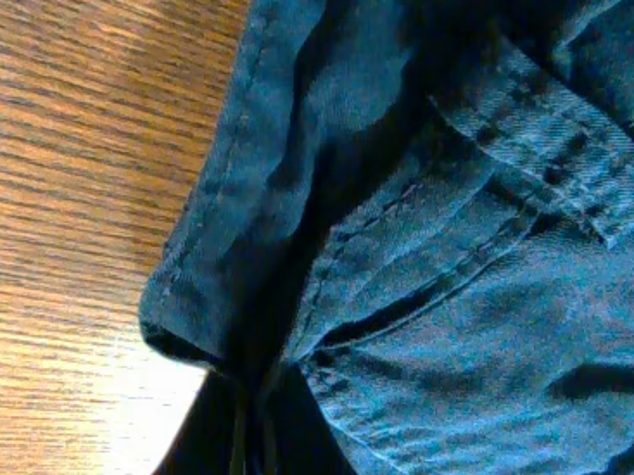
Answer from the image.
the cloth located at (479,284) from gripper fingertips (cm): 4.1
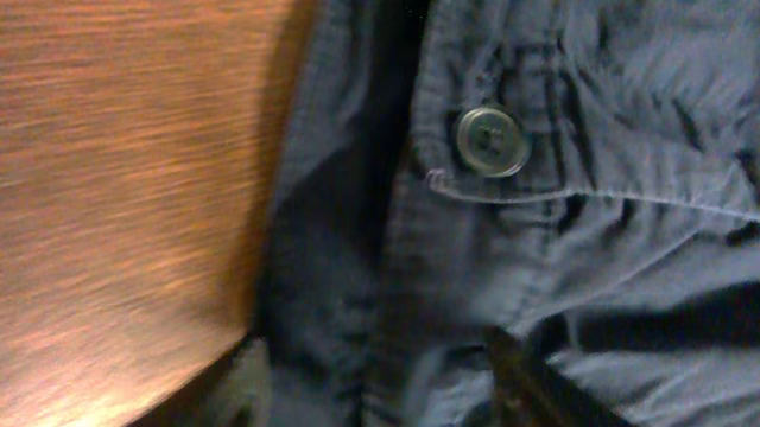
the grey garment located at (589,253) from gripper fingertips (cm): 8.8
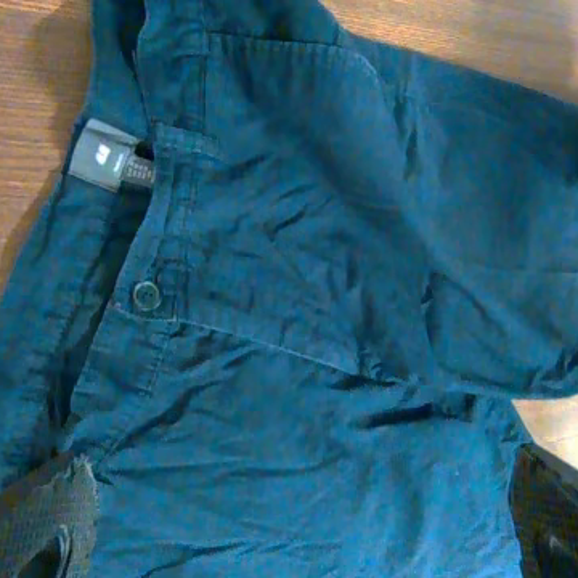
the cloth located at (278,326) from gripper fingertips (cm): 26.0
